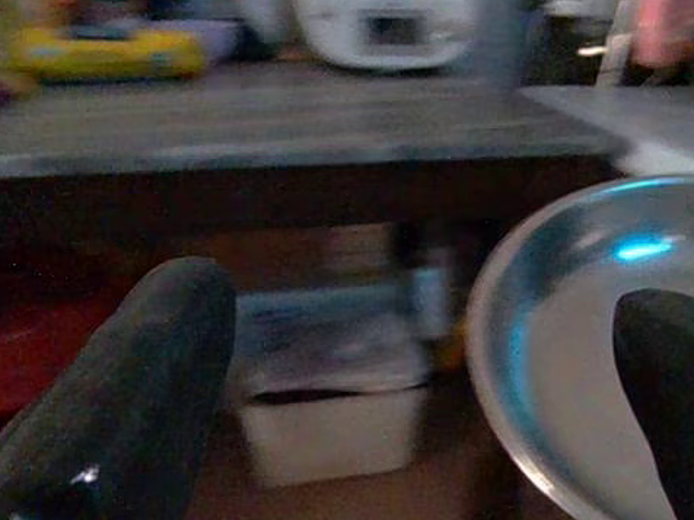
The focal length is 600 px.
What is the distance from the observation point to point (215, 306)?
0.09 meters

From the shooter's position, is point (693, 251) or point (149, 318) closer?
point (149, 318)

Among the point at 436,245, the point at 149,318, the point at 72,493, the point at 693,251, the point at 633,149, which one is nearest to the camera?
the point at 72,493

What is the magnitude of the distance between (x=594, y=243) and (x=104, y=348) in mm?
240

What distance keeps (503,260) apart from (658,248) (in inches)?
3.24

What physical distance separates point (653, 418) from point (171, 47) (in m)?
0.93

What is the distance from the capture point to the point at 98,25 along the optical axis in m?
0.99

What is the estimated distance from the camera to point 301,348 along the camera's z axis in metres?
1.07

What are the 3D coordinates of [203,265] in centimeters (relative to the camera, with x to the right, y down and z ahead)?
(-2.3, 0.1, 9.8)

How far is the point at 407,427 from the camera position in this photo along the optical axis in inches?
41.44

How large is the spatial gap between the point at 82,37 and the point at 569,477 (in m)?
0.94

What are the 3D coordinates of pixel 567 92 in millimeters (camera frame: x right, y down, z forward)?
(345, -262, 909)

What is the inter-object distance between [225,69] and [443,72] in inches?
14.45

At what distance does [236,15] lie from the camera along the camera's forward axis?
108.5cm

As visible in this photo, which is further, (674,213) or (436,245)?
(436,245)

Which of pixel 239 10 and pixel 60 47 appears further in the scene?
pixel 239 10

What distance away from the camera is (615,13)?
2.964 ft

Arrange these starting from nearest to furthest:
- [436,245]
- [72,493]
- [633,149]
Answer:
[72,493] < [633,149] < [436,245]

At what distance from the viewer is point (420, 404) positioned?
40.47 inches

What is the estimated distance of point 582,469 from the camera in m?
0.19

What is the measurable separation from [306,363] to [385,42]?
54.8 centimetres

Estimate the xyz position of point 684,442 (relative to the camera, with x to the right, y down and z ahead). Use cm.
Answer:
(4.5, 2.4, 7.6)

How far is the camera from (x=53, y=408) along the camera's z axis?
6.5 cm
